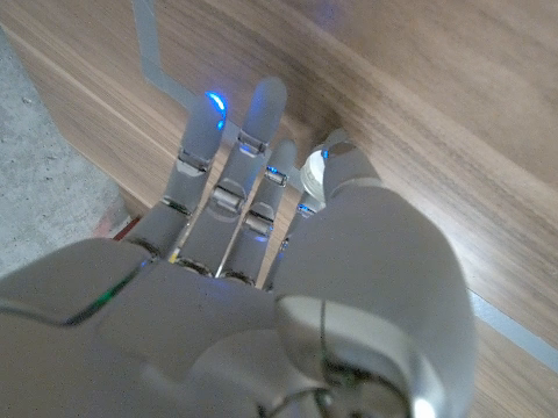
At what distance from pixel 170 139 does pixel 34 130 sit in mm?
291

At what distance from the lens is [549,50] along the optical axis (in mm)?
91

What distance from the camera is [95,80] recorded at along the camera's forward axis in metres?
0.263

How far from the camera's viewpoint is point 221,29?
154 millimetres

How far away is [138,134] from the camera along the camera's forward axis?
0.287 metres

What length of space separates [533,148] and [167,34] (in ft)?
0.701

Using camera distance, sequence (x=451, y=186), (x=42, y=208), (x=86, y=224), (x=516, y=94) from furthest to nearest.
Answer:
1. (x=86, y=224)
2. (x=42, y=208)
3. (x=451, y=186)
4. (x=516, y=94)

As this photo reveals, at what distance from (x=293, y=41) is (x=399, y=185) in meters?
0.096

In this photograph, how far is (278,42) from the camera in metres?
0.140

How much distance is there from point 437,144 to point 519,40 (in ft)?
0.150

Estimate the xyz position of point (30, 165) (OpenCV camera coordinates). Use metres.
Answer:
(-0.394, -0.064, 0.418)

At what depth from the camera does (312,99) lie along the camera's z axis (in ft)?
0.494

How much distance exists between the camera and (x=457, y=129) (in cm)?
12.1

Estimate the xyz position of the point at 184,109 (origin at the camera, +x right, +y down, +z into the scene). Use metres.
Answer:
(-0.079, -0.076, 0.218)

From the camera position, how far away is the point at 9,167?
393mm

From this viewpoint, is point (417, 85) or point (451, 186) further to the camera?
point (451, 186)

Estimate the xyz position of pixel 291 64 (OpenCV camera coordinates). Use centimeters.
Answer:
(0.7, -7.4, 14.4)

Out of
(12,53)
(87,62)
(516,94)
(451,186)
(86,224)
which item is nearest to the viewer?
(516,94)

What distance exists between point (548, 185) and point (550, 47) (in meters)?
0.056

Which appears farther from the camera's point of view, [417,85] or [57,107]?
[57,107]

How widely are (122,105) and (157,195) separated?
5.25 inches

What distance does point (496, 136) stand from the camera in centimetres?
11.4

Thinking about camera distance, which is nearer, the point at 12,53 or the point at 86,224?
the point at 12,53
